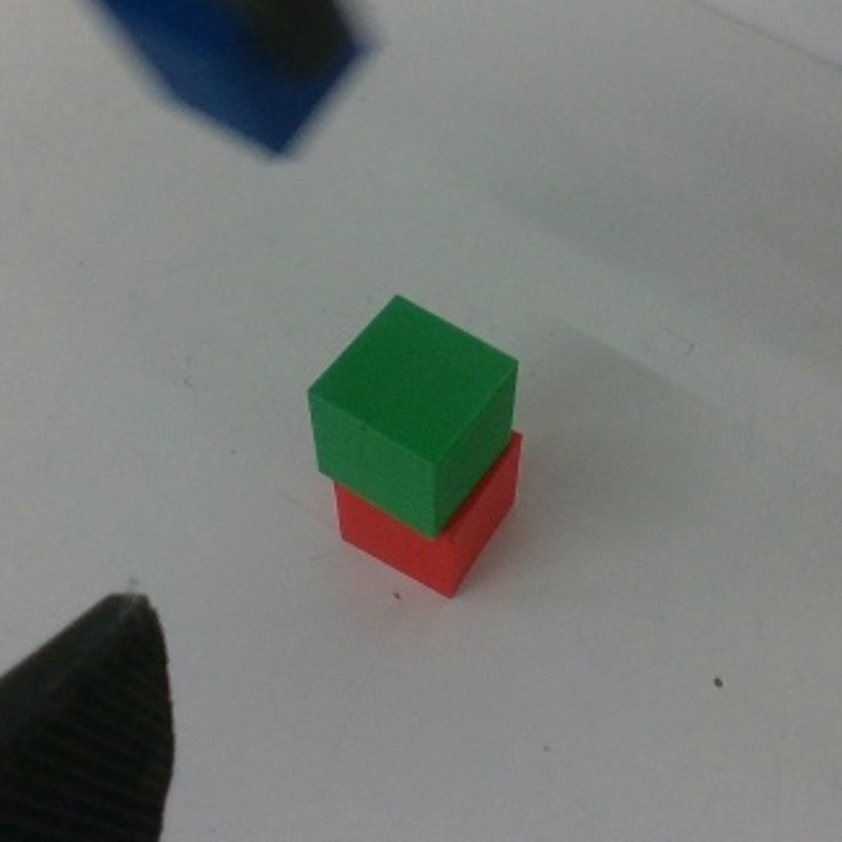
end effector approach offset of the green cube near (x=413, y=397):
10 inches
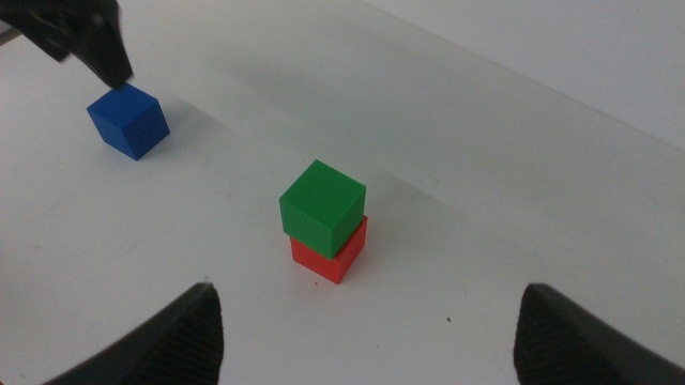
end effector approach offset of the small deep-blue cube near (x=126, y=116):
15 inches
